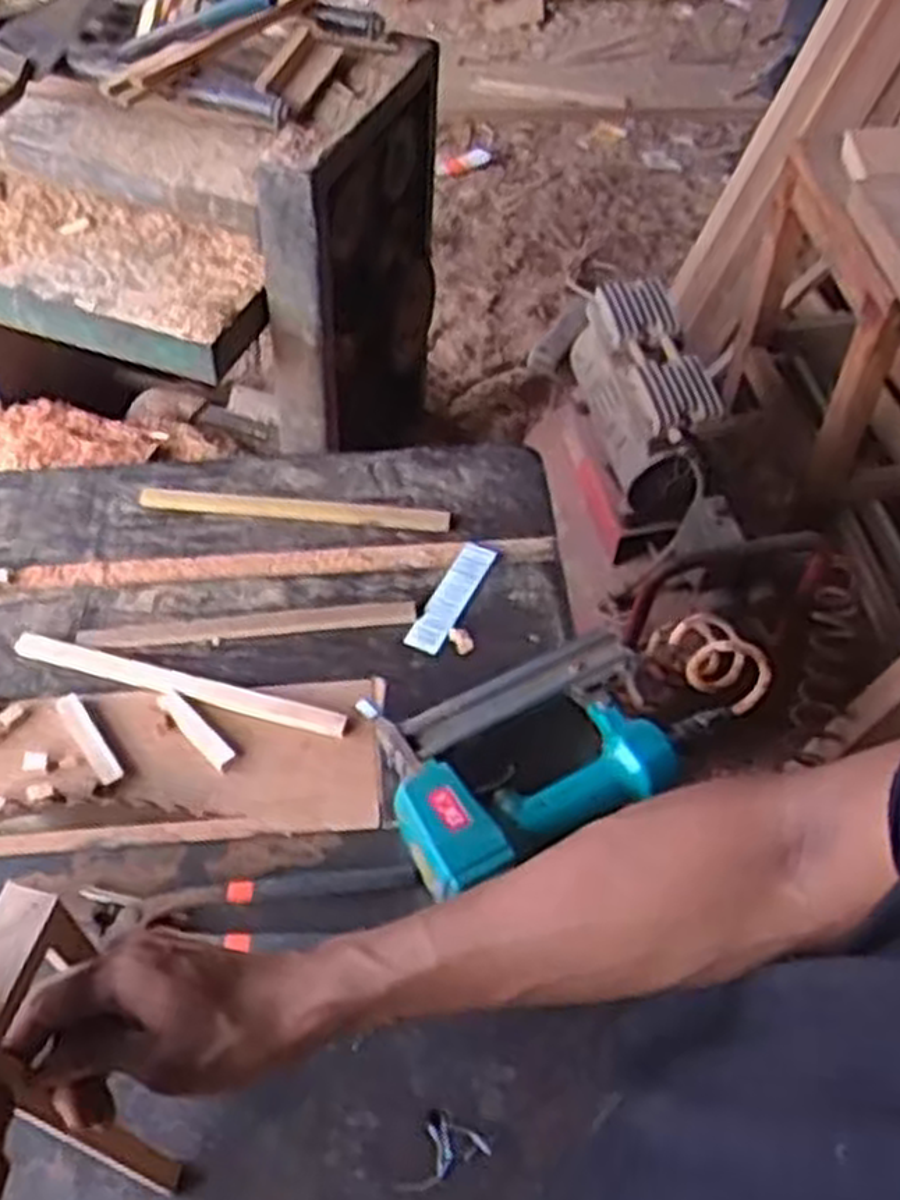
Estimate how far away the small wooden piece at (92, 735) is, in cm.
82.0
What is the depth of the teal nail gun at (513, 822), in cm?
79.9
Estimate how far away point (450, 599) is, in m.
0.917
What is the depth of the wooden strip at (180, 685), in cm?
85.7
